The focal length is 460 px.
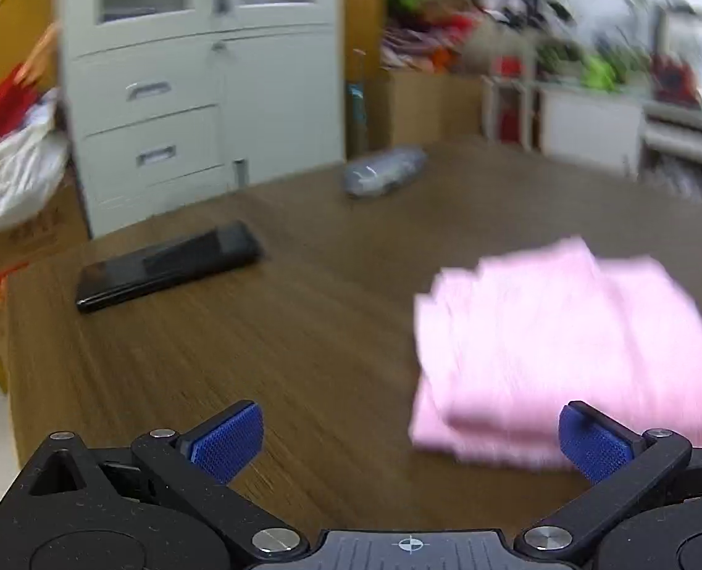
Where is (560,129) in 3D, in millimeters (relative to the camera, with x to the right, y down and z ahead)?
(746, -575, 1494)

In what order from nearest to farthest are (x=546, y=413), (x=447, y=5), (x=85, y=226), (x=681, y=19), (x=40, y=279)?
(x=546, y=413)
(x=40, y=279)
(x=85, y=226)
(x=681, y=19)
(x=447, y=5)

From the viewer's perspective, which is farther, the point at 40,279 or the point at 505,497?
the point at 40,279

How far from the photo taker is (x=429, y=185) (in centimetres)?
52.5

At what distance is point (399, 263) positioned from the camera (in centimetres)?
34.8

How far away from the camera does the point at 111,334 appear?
0.936ft

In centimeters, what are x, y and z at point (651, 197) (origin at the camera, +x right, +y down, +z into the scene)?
(37.8, -11.6, 49.2)

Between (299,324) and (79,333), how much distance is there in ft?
0.533

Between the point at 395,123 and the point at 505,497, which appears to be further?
the point at 395,123

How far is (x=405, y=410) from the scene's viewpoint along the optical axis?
0.696 feet

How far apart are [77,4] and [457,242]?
1036mm

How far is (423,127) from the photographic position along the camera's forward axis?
1631mm

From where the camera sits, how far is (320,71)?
126.5cm

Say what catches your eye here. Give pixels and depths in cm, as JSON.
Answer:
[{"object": "pink towel", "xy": [576, 345], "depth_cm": 20.1}]

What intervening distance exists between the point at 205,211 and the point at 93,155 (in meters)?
0.706

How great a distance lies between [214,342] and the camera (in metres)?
0.270

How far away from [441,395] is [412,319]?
0.352 ft

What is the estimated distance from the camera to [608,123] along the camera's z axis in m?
1.342
